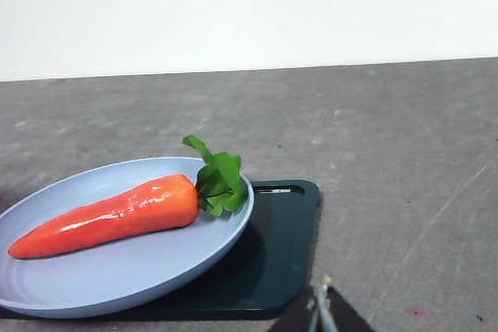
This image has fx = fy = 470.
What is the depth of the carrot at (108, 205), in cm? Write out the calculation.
Actual size ≈ 15.6 cm
Opposite edges: (32, 230), (239, 164)
Apparent size = sqrt((239 - 32)^2 + (230 - 164)^2) = 217 px
Depth = focal length * actual size / apparent size = 470 * 15.6 / 217 = 33.8 cm
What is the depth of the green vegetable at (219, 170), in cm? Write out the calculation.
Actual size ≈ 3.4 cm
Opposite edges: (197, 177), (241, 165)
Apparent size = sqrt((241 - 197)^2 + (177 - 165)^2) = 46 px
Depth = focal length * actual size / apparent size = 470 * 3.4 / 46 = 34.7 cm
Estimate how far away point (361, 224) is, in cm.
37.3
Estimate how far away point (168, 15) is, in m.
0.72
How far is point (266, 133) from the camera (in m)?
0.54
